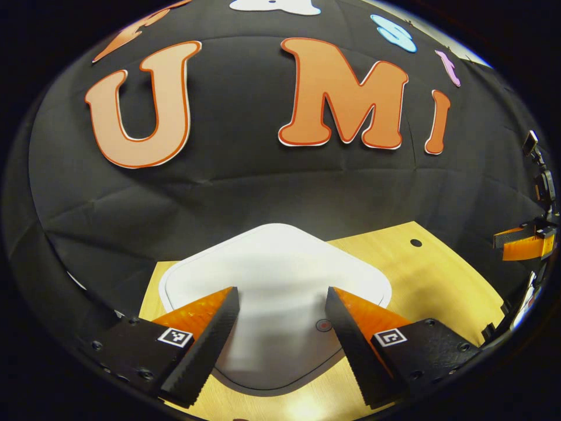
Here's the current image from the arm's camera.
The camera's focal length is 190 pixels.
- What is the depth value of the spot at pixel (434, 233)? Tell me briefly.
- The depth is 815 mm.
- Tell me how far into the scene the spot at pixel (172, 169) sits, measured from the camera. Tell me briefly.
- Somewhere near 358 mm.
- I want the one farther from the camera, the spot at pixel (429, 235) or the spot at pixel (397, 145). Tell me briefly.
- That's the spot at pixel (429, 235).
